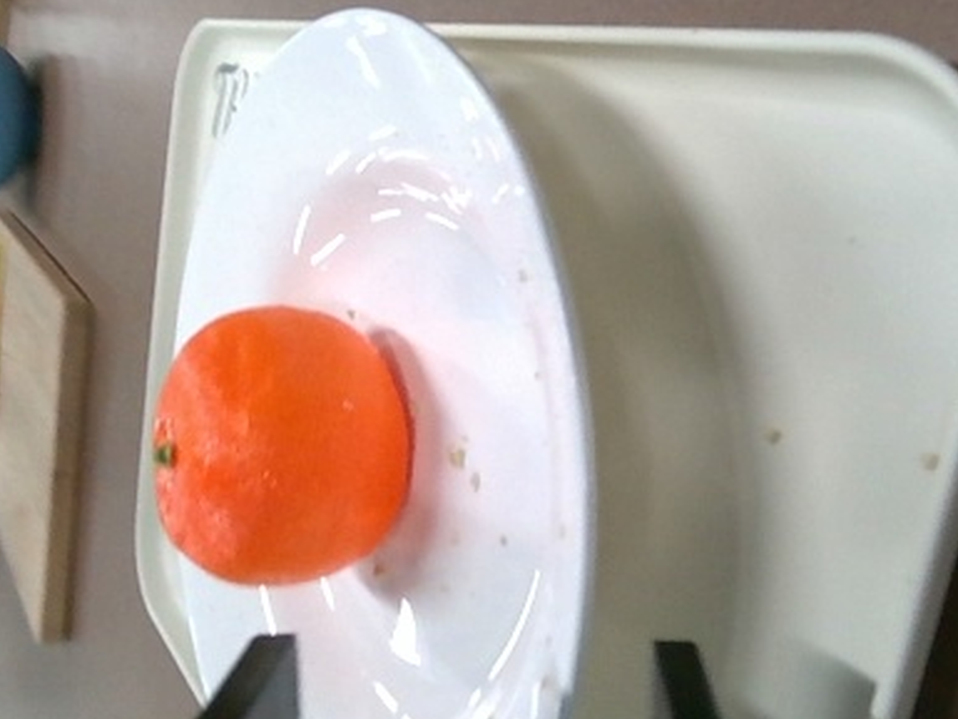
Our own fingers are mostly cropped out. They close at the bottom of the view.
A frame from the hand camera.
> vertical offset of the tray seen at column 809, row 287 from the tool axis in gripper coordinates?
In the tool frame, the vertical correction needed to align with the tray seen at column 809, row 287 is 2.7 in up.
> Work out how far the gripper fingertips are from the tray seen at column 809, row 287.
Measured from the fingertips, the tray seen at column 809, row 287 is 3.5 in away.
